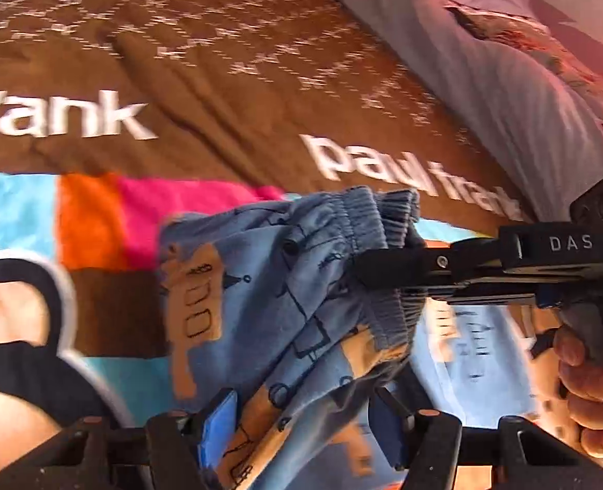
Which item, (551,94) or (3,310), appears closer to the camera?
(3,310)

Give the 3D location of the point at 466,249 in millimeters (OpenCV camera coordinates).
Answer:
(69, 0, 152)

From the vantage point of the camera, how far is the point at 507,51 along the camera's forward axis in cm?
64.8

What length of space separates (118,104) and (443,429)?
38.8cm

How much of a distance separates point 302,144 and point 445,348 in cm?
26.0

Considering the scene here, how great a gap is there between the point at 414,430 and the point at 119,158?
309mm

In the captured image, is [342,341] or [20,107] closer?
[342,341]

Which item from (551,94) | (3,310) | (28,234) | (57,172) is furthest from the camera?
(551,94)

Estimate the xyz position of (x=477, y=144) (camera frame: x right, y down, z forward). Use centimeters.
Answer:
(32.9, -19.9, 66.4)

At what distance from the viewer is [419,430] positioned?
0.291 ft

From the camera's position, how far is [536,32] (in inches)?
34.13

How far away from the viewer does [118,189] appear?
0.930ft

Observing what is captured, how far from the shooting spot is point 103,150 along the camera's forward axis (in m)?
0.302

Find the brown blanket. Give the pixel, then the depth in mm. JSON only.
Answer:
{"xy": [144, 47], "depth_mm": 418}

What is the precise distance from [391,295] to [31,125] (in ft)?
1.102

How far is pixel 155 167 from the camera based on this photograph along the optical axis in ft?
1.028

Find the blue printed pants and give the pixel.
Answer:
[279, 296]

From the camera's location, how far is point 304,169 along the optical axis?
1.293ft

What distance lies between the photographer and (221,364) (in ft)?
0.540
